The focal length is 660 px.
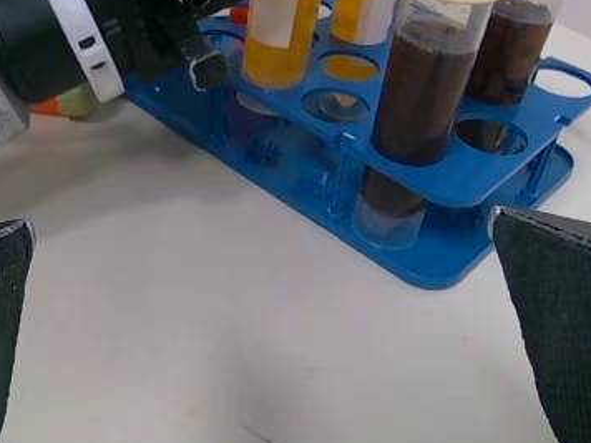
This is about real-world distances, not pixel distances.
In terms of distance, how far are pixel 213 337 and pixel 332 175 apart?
0.303 ft

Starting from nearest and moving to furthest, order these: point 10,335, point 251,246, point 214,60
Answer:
point 10,335
point 214,60
point 251,246

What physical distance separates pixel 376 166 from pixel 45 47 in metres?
0.123

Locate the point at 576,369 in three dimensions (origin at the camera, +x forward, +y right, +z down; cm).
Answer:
(8.4, 3.3, 1.8)

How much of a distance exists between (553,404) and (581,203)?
244 millimetres

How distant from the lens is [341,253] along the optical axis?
27.1 centimetres

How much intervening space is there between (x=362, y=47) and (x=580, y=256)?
246mm

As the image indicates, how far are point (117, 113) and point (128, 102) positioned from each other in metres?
0.013

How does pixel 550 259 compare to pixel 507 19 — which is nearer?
pixel 550 259

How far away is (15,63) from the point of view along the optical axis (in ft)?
0.679

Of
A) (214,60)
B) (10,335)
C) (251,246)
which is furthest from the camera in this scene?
(251,246)

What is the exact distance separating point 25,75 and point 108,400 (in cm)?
11.1

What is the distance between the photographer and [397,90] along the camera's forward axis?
9.16 inches

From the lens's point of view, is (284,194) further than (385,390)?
Yes

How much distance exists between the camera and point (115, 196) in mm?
276

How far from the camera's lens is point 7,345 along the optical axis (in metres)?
0.083

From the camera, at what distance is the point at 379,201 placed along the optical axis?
26.2cm

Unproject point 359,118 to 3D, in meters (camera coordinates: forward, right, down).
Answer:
(0.269, 0.025, -0.041)

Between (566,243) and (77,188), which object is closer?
(566,243)

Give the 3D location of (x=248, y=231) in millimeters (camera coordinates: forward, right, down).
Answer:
(272, -20, 4)

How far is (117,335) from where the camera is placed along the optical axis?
219 millimetres

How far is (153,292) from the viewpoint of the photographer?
237 millimetres

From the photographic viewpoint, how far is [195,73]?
0.213 meters
